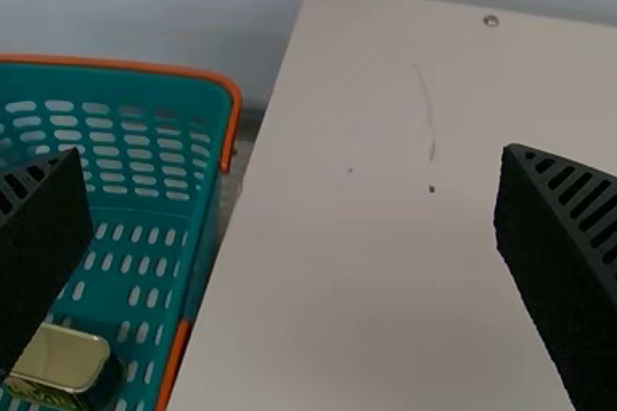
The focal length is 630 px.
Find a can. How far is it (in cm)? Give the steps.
Position in the image: (65, 357)
Edge pixels: (54, 408), (79, 330)
Apparent span = sqrt((79 - 54)^2 + (408 - 330)^2) = 82 px
Physical span ≈ 6.8 cm
Depth = focal length * physical span / apparent span = 630 * 6.8 / 82 = 52.2 cm
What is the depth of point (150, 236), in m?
0.662
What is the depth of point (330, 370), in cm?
34.5
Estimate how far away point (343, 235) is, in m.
0.404
